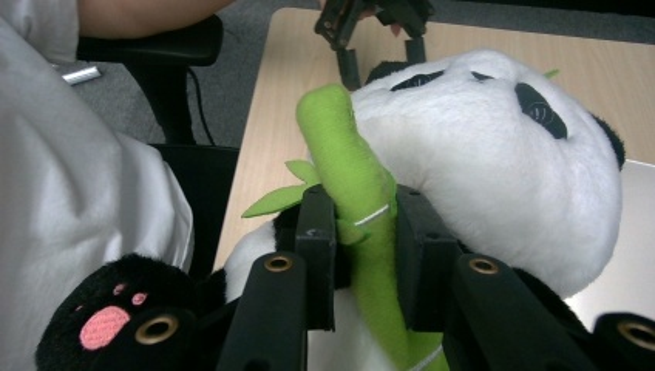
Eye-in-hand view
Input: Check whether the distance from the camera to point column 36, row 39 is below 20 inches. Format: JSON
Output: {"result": true}
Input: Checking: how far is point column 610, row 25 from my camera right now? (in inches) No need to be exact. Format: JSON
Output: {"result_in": 52}
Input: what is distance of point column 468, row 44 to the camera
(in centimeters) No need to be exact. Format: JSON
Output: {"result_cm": 50}
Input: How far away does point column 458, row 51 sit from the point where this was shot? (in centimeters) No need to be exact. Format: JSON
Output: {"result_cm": 49}
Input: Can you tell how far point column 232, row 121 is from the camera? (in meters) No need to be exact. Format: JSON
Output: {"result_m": 1.20}
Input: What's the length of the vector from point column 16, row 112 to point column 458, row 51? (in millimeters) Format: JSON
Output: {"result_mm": 536}
